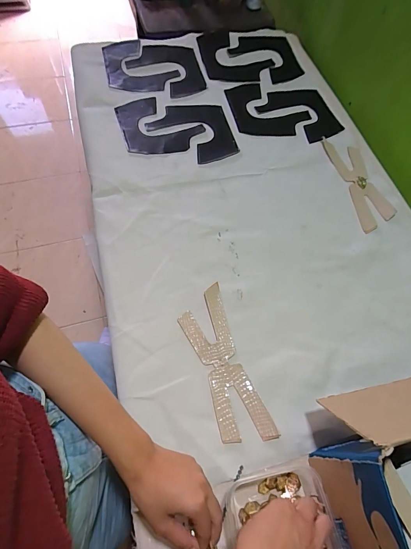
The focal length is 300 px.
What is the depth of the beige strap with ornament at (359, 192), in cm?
62.0
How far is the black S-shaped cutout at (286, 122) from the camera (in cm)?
70.5
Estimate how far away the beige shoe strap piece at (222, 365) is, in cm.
45.3
